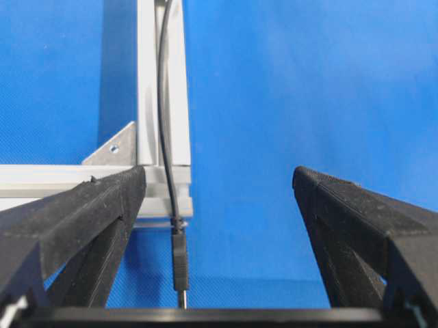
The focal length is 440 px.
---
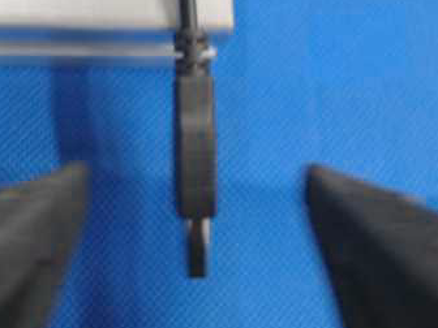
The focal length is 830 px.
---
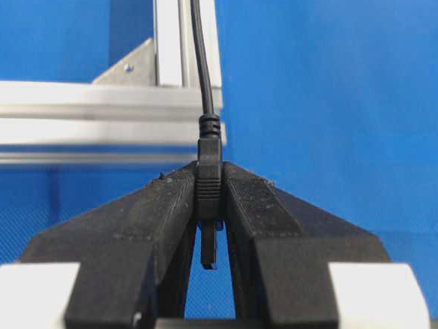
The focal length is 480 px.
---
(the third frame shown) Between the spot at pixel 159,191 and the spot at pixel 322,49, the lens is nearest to the spot at pixel 159,191.
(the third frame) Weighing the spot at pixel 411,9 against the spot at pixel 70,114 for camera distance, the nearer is the spot at pixel 70,114.
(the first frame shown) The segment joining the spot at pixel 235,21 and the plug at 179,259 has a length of 8.2 in.
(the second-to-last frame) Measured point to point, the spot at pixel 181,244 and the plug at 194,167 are 1.3 in apart.
